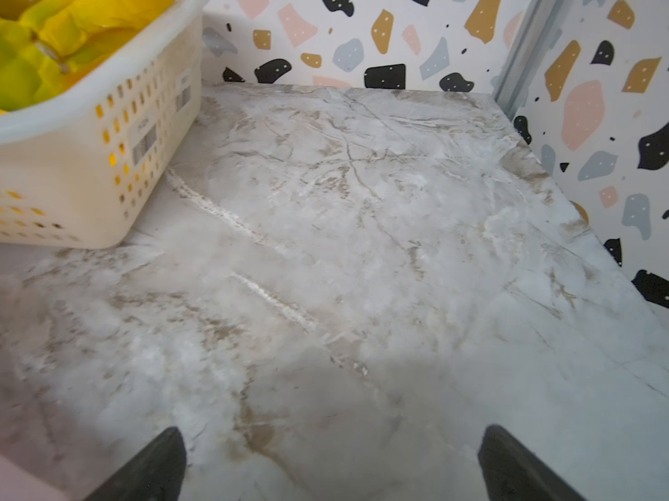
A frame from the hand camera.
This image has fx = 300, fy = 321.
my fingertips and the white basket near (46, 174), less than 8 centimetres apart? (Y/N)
N.
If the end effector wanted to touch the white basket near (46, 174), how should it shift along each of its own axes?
Left 14.0 centimetres, up 6.1 centimetres and forward 8.6 centimetres.
